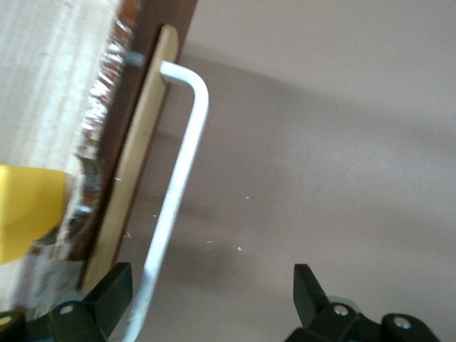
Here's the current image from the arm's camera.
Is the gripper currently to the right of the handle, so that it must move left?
yes
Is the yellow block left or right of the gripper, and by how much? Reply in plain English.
10.8 cm to the left or so.
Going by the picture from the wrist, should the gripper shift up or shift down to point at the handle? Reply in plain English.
Needs to go up.
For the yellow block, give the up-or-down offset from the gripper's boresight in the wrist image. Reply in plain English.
That's 5.1 cm up, gripper frame.
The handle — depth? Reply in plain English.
The handle sits about 15.0 cm away.
